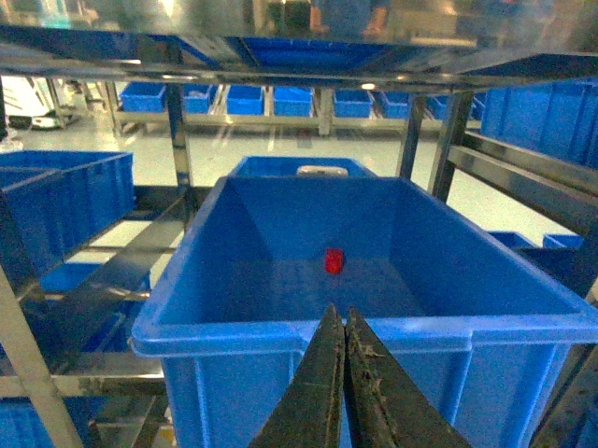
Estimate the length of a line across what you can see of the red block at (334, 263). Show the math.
True span ~ 4.9 cm
Edge pixels: (334, 248), (334, 273)
Apparent span = 273 - 248 = 25 px
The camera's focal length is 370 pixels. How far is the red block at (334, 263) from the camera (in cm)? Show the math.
Distance from the camera = focal length * true span / apparent span = 370 * 4.9 / 25 = 72.5 cm
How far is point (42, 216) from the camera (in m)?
0.67
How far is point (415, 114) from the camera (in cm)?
106.3
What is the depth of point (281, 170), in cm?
114.5
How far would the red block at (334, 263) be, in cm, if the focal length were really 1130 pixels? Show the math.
Distance from the camera = focal length * true span / apparent span = 1130 * 4.9 / 25 = 221.5 cm
